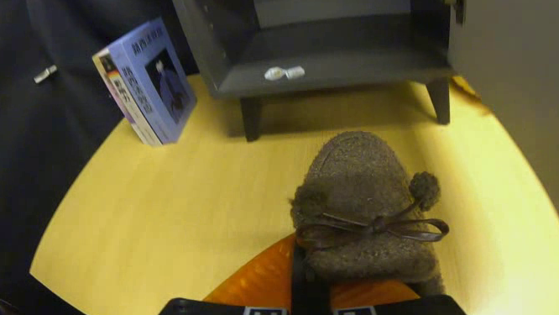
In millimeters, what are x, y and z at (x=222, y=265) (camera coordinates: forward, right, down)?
(317, -73, 155)

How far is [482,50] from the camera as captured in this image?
188 mm

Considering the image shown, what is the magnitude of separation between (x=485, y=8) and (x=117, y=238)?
0.585 m

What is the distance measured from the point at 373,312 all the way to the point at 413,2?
1.913 ft

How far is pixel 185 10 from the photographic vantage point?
28.7cm

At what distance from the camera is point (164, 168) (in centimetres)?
47.9

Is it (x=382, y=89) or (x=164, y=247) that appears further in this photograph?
(x=382, y=89)

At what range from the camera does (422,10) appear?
1.202ft

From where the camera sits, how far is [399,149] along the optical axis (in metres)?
0.374

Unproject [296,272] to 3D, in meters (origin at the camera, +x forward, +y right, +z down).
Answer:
(0.109, 0.006, 0.057)

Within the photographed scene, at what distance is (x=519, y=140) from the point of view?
0.509 ft

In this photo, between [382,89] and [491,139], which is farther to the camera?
[382,89]

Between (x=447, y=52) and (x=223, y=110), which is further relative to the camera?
(x=223, y=110)

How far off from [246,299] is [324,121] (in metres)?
0.403

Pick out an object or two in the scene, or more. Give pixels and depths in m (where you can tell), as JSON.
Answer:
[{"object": "brown woolly bow-tied shoe", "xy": [366, 204]}, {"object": "pale blue book", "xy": [150, 81], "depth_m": 0.461}]

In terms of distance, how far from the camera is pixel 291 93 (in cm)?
54.1

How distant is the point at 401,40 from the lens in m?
0.368

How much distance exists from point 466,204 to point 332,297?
27.9cm
